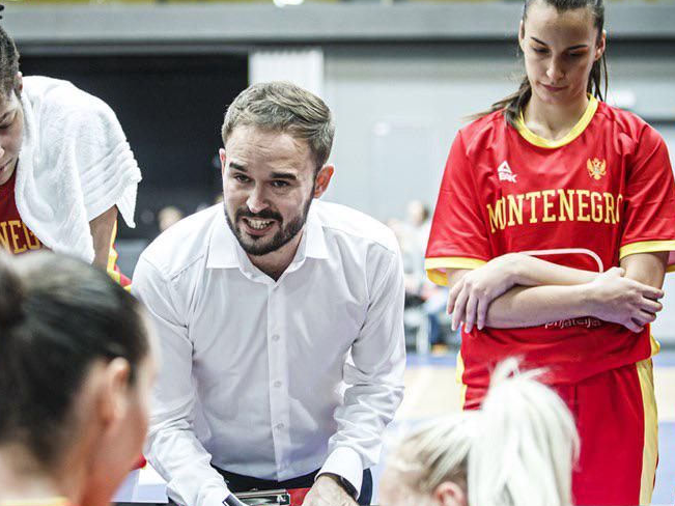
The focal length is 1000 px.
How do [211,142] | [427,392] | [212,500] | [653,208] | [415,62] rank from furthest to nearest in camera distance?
[211,142]
[415,62]
[427,392]
[653,208]
[212,500]

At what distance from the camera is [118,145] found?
3.12 m

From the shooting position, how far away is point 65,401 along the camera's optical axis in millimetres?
1321

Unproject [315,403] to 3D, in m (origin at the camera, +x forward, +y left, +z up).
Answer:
(3.00, 0.07, -0.46)

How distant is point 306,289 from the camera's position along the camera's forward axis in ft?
9.61

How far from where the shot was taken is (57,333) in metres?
1.32

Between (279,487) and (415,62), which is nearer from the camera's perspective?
(279,487)

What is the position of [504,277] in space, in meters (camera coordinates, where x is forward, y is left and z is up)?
(2.80, -0.47, -0.07)

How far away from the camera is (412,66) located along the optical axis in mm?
12518

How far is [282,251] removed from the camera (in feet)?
9.51

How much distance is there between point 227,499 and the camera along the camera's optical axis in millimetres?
2525

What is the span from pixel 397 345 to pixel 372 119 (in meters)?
9.81

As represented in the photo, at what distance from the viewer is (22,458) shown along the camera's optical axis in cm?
131

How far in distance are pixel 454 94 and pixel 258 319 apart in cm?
1000

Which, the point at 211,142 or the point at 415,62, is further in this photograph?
the point at 211,142

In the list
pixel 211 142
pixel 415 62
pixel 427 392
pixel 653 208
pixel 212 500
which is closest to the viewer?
pixel 212 500

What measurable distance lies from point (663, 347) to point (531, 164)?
10.3 m

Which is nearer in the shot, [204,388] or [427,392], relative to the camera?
[204,388]

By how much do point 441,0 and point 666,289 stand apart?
15.0ft

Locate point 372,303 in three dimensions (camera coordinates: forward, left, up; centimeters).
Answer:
(297, -10, -15)

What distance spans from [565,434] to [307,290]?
1353 millimetres

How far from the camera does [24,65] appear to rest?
1286cm

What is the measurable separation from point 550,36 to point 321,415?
1.29m
